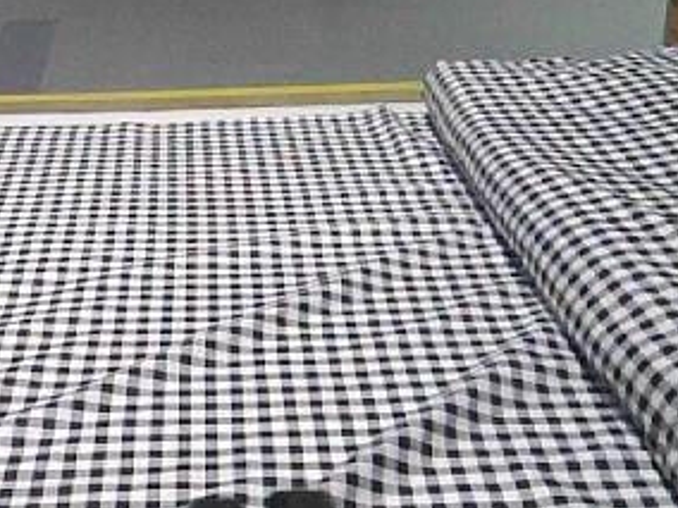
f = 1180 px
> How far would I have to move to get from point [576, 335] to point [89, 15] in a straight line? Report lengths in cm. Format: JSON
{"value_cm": 319.4}
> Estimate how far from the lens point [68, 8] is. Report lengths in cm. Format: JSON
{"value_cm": 394.8}
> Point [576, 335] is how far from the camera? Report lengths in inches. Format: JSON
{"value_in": 38.6}
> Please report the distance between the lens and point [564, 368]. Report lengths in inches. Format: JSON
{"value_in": 38.0}
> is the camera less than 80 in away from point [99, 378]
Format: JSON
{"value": true}
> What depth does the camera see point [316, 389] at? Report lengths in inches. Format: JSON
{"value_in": 37.1}
